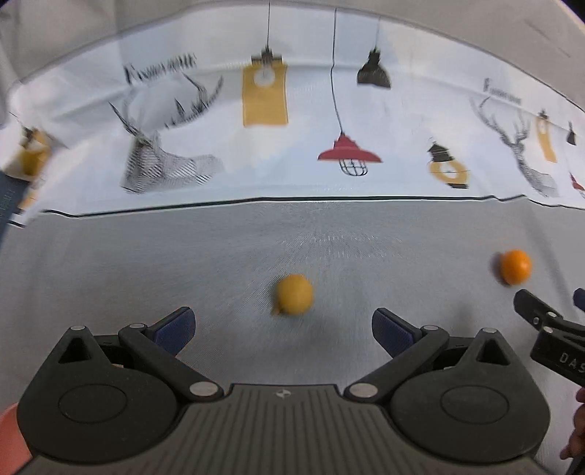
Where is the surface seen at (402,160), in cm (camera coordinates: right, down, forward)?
(14.5, -10.5, 30.7)

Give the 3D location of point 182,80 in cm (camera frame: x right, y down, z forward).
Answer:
(-13.0, -20.6, 28.0)

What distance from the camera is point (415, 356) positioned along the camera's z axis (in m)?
0.073

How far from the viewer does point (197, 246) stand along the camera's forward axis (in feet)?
0.759

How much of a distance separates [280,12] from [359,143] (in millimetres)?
203

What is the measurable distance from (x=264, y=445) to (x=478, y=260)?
27.4 centimetres

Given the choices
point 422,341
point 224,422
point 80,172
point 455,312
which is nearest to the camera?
point 224,422

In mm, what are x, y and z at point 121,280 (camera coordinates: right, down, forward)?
(-144, 32, 207)

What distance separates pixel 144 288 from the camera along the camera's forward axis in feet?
0.673

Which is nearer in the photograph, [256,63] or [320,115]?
[256,63]

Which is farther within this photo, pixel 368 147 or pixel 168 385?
pixel 368 147

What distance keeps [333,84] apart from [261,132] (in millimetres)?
131

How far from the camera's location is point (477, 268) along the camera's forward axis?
0.222 meters

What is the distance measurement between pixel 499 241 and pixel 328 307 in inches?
8.70

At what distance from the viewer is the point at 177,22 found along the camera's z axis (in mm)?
230

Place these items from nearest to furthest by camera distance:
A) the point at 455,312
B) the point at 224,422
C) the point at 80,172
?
1. the point at 224,422
2. the point at 455,312
3. the point at 80,172

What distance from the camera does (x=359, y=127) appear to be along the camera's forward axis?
327 millimetres

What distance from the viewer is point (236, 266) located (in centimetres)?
22.1

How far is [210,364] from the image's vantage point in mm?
174

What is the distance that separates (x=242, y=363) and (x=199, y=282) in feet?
0.245

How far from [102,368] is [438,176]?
35.7 cm

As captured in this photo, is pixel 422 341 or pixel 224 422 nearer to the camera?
pixel 224 422

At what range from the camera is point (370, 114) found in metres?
0.333
